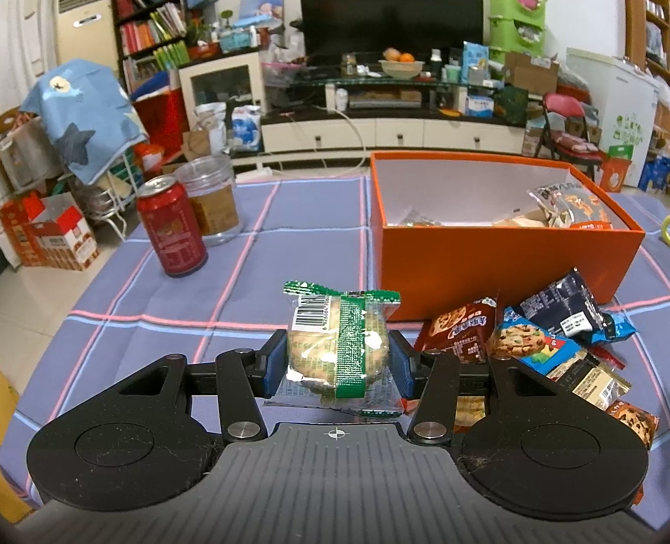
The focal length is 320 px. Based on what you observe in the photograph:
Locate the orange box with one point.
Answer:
[495,269]

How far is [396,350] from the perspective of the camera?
0.407ft

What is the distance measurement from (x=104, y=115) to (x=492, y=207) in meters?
1.429

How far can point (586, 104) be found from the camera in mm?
1192

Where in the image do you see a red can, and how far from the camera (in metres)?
(173, 231), 0.335 metres

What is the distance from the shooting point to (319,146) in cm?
153.6

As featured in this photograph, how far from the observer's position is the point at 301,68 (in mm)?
1457

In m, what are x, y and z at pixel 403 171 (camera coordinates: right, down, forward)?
(0.084, -0.123, 0.370)

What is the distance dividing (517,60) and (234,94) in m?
1.620

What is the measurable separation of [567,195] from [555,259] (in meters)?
0.100

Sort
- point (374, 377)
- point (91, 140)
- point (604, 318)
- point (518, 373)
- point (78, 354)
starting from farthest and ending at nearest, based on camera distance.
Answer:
point (91, 140)
point (78, 354)
point (604, 318)
point (374, 377)
point (518, 373)

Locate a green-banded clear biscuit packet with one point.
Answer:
(340, 350)

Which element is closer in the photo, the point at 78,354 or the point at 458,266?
the point at 458,266

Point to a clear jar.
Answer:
(213, 202)

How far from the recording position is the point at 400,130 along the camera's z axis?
4.756 feet

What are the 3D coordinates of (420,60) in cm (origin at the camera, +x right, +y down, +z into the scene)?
(46.2, -115.5, 140.4)

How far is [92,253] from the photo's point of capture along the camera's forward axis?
113.7 cm

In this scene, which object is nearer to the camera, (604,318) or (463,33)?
(604,318)

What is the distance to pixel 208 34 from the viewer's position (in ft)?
4.466

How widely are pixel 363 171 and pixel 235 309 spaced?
4.478ft

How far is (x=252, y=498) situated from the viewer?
0.044m
